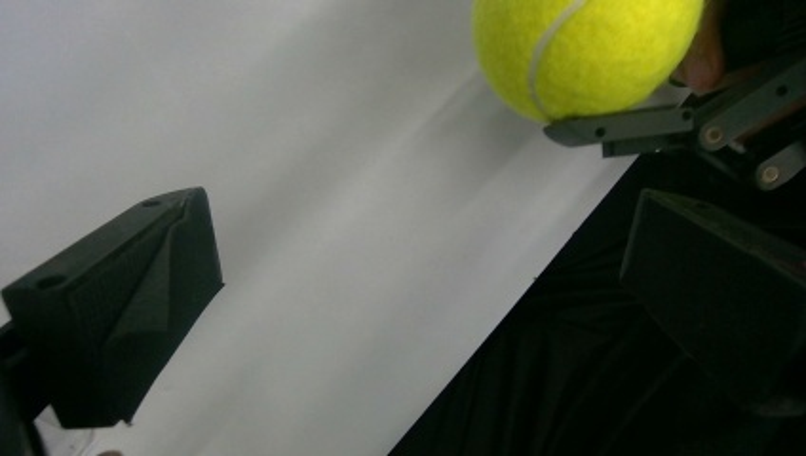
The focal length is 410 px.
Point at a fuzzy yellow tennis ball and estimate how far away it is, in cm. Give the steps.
Location: (578, 56)
Edges: (479, 60), (679, 60)
Size in the image = 679 - 479 = 200 px
Real size ≈ 5.8 cm
Depth = focal length · real size / size in the image = 410 · 5.8 / 200 = 11.9 cm
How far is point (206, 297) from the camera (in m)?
0.08
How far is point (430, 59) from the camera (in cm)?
20.7
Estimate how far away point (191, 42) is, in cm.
17.1
